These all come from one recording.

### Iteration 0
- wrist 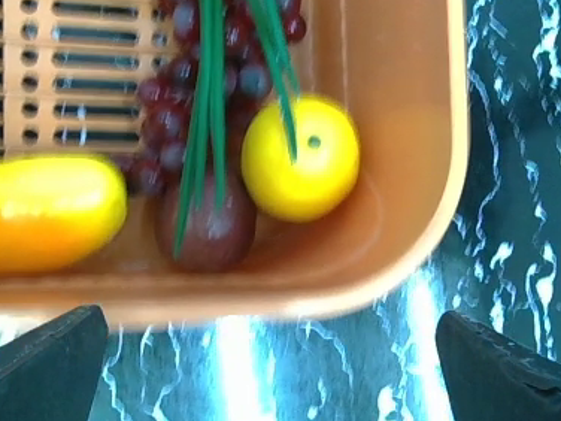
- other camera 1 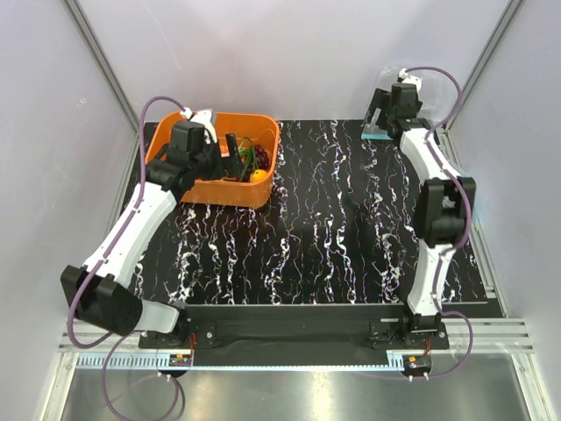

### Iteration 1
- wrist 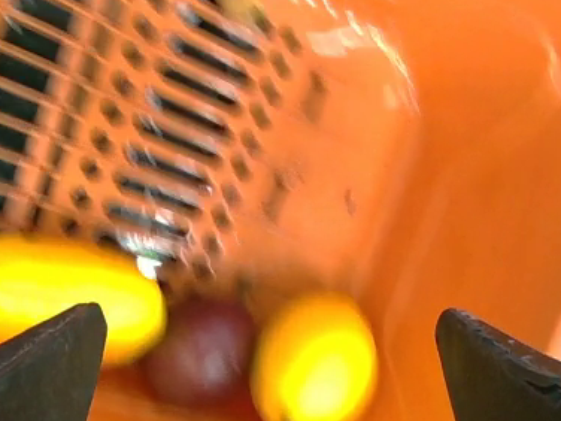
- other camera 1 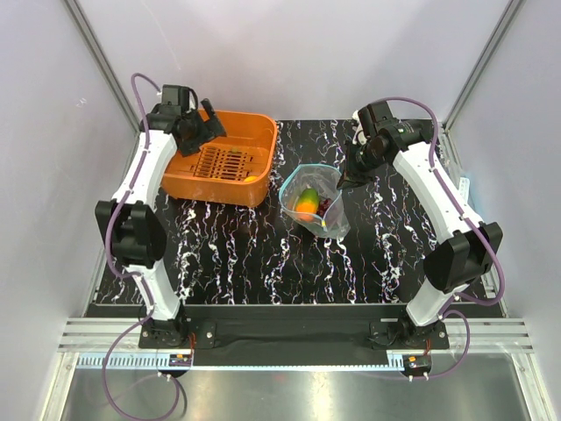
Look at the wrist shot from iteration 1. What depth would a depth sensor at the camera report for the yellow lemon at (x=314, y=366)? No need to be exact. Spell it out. twenty-nine centimetres
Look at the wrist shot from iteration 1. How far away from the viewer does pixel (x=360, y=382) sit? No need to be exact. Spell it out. thirty centimetres
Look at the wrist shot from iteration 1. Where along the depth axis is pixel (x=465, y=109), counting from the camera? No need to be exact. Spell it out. thirty-four centimetres
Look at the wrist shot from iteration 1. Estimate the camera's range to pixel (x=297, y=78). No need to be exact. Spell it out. thirty-five centimetres
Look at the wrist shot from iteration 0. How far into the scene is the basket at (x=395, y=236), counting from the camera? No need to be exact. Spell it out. twenty-six centimetres
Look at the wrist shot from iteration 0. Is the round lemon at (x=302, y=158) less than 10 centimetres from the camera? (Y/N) N
